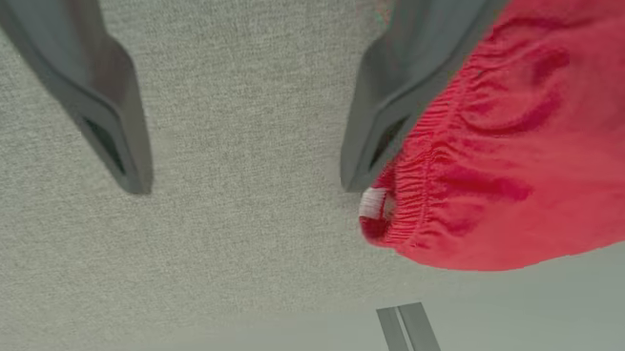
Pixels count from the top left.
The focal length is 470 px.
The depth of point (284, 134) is 239 mm.
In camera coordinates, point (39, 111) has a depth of 197 mm.
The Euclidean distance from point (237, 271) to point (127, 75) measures 259 mm.
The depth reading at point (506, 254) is 292 mm.
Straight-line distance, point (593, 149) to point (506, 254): 103 mm.
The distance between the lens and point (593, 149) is 207 mm.
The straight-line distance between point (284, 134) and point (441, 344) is 611 mm.
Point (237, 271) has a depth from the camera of 329 mm.
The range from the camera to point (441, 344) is 735 mm.
